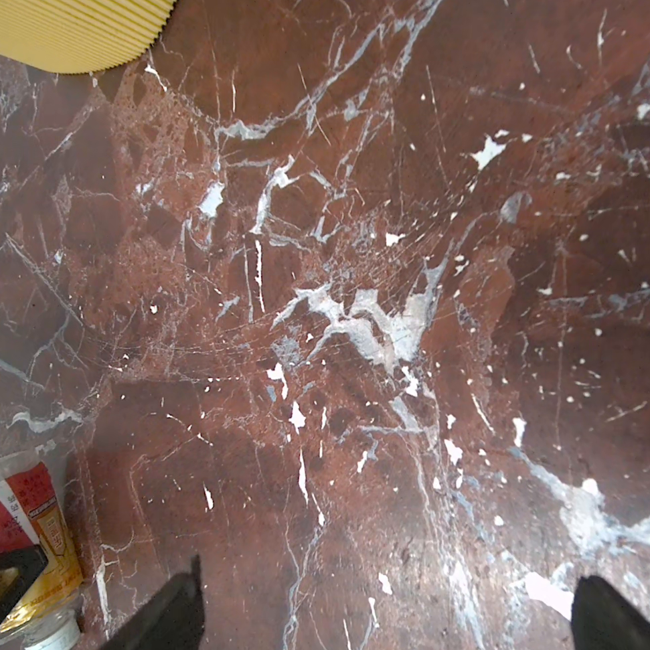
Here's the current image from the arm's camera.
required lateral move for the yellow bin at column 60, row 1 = Left.
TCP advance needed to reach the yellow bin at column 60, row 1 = 22cm.
